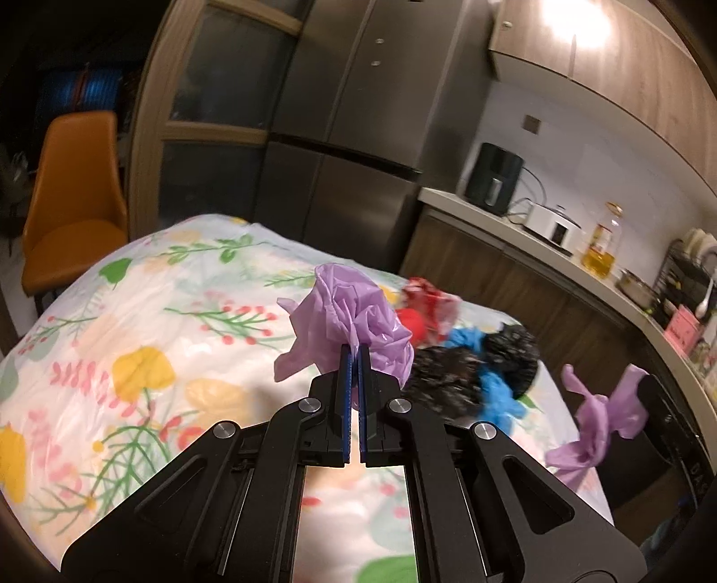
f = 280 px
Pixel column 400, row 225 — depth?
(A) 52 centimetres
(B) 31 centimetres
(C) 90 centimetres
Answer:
(C)
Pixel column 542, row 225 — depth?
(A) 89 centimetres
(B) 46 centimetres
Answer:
(A)
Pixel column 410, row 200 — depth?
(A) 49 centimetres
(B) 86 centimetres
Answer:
(B)
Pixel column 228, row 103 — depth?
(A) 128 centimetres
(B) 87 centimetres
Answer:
(B)
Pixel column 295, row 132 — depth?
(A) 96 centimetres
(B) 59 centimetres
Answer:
(A)
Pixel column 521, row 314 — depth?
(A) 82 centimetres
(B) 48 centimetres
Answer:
(A)
